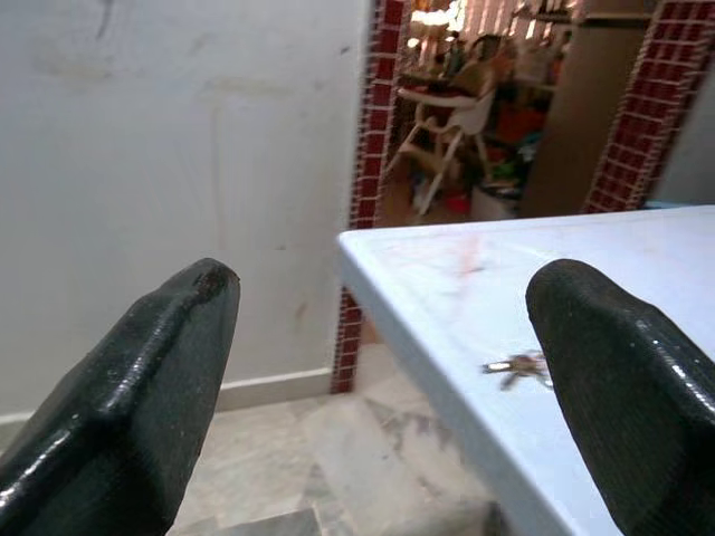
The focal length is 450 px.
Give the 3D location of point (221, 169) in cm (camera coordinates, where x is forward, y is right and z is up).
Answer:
(93.6, -27.7, 18.4)

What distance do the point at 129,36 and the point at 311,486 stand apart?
994mm

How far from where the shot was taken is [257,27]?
2.811 feet

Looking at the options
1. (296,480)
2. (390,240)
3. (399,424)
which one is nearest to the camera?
(390,240)

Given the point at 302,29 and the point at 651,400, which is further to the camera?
the point at 302,29

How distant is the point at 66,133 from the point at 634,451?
1000mm

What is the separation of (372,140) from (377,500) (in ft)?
2.643

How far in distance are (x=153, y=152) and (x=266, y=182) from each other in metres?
0.227

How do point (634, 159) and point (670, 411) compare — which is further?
point (634, 159)

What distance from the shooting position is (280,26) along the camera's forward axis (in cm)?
86.7

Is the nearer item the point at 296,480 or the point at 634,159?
the point at 296,480

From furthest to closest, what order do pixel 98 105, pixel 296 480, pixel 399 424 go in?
pixel 399 424 > pixel 296 480 > pixel 98 105

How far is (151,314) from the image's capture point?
0.235ft

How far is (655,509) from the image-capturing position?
64mm

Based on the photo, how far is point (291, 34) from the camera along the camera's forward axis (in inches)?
34.50

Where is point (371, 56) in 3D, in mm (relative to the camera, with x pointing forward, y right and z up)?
(916, 31, 407)

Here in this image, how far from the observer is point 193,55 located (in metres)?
0.847

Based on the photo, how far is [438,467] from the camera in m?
1.111

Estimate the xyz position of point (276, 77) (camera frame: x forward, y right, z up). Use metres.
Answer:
(0.898, -0.158, 0.357)

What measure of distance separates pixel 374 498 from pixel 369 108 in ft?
2.832

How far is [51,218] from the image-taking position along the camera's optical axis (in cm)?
87.9

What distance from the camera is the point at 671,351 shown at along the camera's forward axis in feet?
0.214

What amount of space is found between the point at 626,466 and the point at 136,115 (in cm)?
96.0
